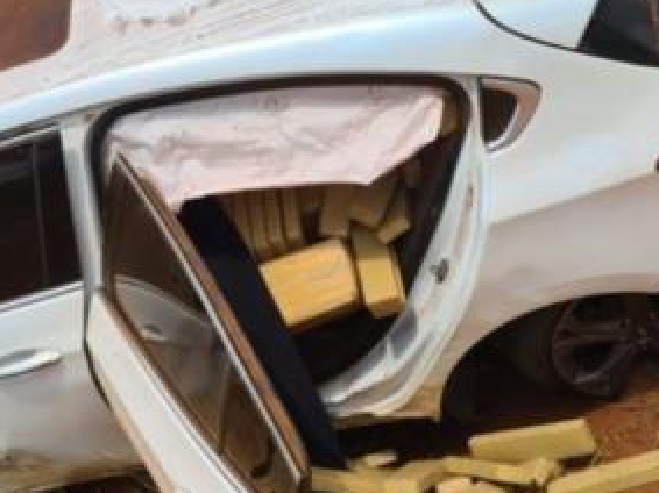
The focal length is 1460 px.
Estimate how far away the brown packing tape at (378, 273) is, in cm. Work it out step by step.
Edges: (365, 230), (383, 316)
Actual size ≈ 22.1 cm
Size in the image = √((383 - 365)² + (316 - 230)²) = 88 px
Distance = focal length × actual size / size in the image = 1460 × 22.1 / 88 = 366.7 cm
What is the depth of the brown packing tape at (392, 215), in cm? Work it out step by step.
Edges: (407, 191), (384, 245)
Actual size ≈ 14.7 cm
Size in the image = √((407 - 384)² + (245 - 191)²) = 59 px
Distance = focal length × actual size / size in the image = 1460 × 14.7 / 59 = 363.8 cm
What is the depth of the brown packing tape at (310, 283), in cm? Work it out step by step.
Edges: (272, 298), (354, 267)
Actual size ≈ 21.9 cm
Size in the image = √((354 - 272)² + (298 - 267)²) = 88 px
Distance = focal length × actual size / size in the image = 1460 × 21.9 / 88 = 363.3 cm
